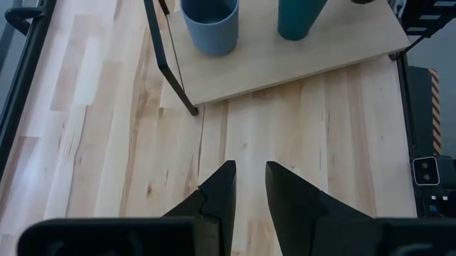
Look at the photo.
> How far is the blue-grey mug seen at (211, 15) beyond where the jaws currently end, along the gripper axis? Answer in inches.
13.7 inches
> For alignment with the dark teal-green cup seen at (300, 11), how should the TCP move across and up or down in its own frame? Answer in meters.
right 0.093 meters, then up 0.105 meters
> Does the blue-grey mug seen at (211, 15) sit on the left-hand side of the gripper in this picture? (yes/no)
yes
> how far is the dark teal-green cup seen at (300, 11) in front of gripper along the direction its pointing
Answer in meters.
0.283 meters
